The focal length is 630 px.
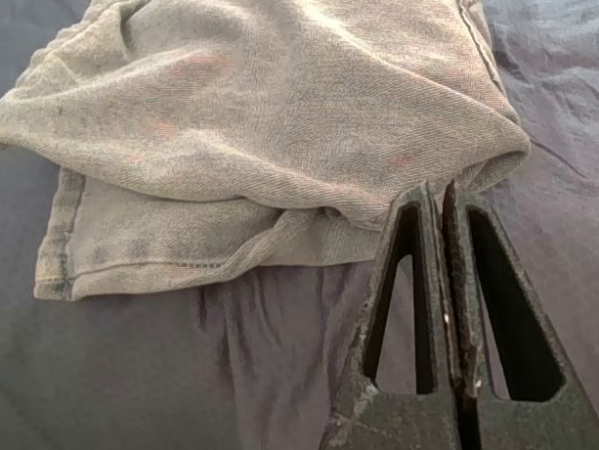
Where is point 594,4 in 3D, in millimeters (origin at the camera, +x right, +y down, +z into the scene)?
(233, -175, 466)

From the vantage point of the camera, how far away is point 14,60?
46.7 centimetres

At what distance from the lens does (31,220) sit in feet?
1.196

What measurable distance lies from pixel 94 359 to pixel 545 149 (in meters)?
0.278

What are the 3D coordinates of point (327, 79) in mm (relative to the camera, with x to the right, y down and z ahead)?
(13, -62, 270)

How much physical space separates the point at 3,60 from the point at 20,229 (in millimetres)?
166

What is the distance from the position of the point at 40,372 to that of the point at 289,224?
175 millimetres

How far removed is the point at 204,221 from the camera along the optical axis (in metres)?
0.257

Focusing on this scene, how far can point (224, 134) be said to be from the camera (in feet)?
0.884

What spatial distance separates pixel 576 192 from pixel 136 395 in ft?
0.861

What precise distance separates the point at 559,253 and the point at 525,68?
153mm

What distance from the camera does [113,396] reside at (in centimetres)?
33.7

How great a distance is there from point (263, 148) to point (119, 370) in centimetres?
14.9

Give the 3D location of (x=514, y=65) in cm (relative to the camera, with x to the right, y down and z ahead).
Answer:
(14.8, -11.0, 41.5)

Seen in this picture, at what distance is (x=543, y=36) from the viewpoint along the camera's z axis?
438mm

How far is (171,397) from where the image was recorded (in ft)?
1.077

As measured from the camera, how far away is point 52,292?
0.304 meters

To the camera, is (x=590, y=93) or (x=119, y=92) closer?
(x=119, y=92)

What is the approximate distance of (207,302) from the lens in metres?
0.322
